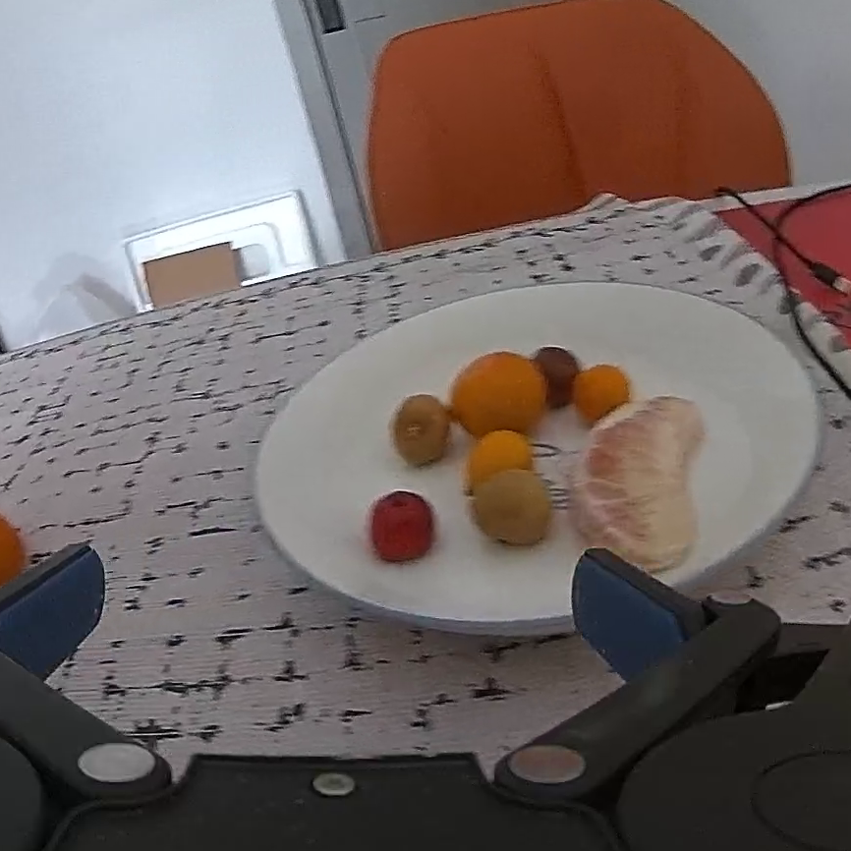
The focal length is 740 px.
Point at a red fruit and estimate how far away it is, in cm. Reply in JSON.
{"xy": [398, 520], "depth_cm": 24.8}
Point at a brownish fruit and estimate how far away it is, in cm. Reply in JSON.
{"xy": [512, 507], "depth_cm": 23.7}
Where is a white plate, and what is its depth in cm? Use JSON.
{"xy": [326, 458], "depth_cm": 29.2}
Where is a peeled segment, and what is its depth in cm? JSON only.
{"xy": [633, 507], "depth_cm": 22.1}
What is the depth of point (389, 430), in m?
0.313
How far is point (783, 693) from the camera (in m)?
0.072
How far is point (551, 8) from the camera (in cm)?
76.1
